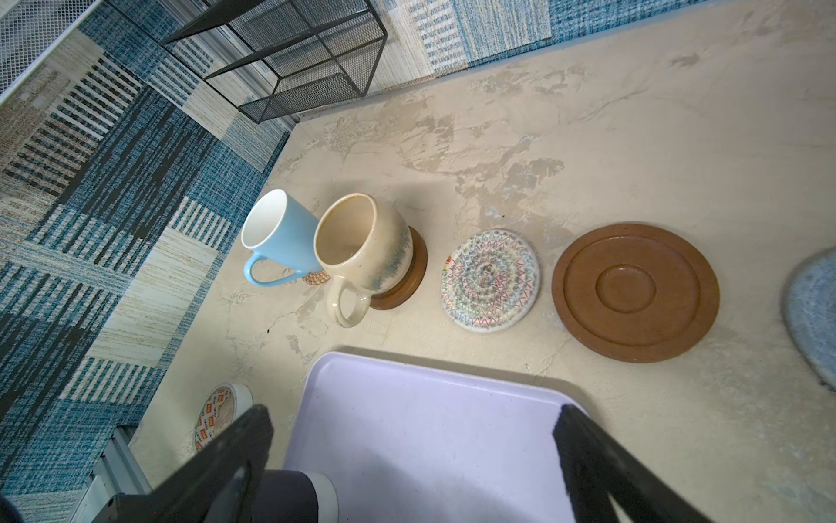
Operator: Suppose the image is mirrored so that its left and right trade places. Is the brown wooden coaster at (x=634, y=282) then on the right or left side?
Robot: Left
Operator: Which direction, right or left, in the camera's frame, would you tell someone to slide the speckled white mug so it sits level with the gripper side to side?
Robot: Right
